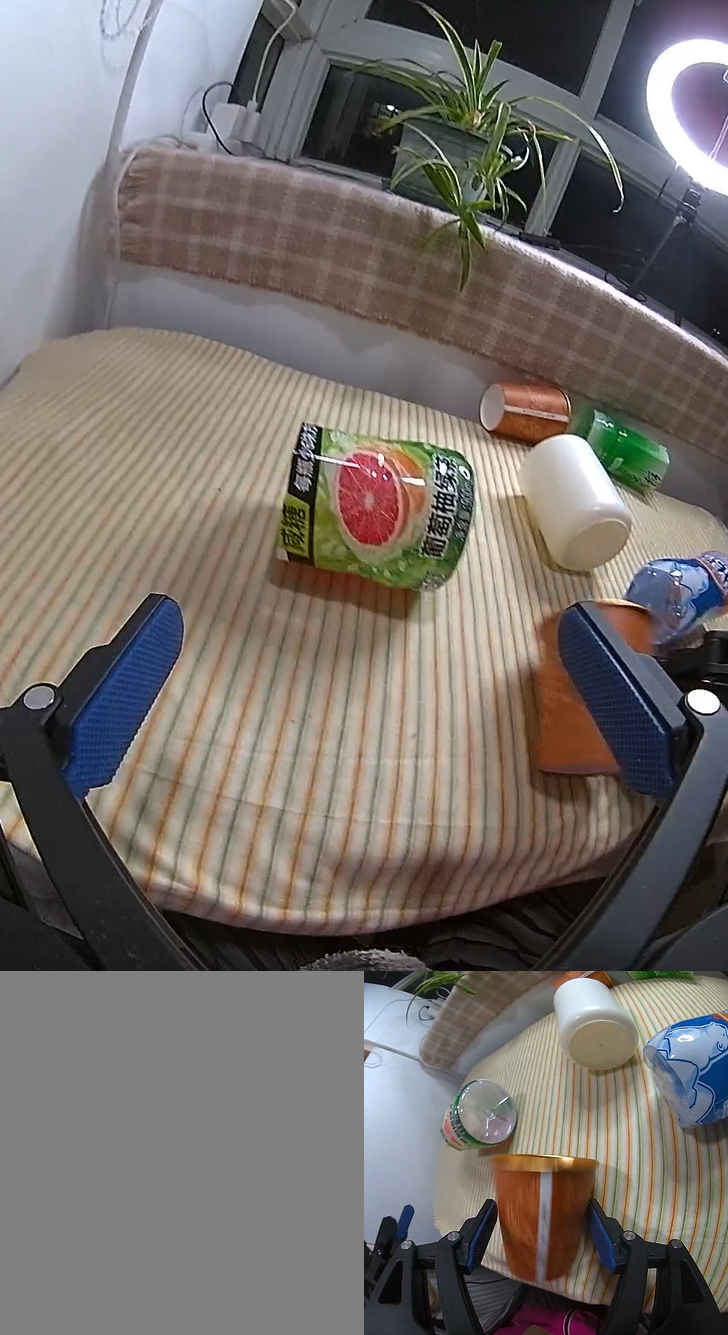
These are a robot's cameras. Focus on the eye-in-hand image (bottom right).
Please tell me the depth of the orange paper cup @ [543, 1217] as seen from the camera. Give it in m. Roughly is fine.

Roughly 0.09 m from the viewpoint.

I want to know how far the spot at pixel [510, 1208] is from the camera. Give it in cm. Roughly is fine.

The depth is 9 cm.

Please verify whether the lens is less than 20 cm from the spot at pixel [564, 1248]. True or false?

true

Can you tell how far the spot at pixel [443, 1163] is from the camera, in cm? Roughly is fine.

Depth: 39 cm.

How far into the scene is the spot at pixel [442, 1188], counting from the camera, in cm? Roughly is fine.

It's about 36 cm away.

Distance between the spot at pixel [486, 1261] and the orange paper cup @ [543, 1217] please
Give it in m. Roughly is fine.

About 0.19 m apart.

